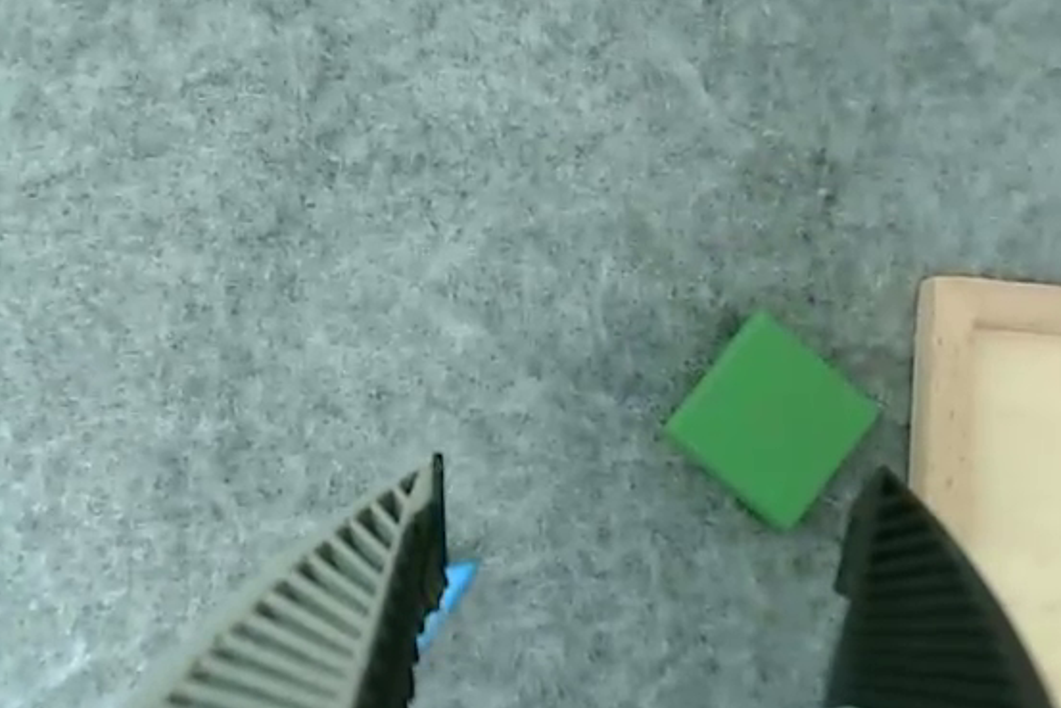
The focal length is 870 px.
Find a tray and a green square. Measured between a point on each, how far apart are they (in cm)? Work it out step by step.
Tray: pixel (1035, 480), depth ≈ 18.0 cm
Green square: pixel (774, 415), depth ≈ 17.9 cm
Offset across the image ≈ 5.5 cm
Depth offset = 18.0 - 17.9 = 0.1 cm
Total distance = √(offset across the image² + depth offset²) = √(5.5² + 0.1²) = 5.5 cm
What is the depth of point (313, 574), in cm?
10.4
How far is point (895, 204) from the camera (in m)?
0.192
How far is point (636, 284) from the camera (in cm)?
18.6
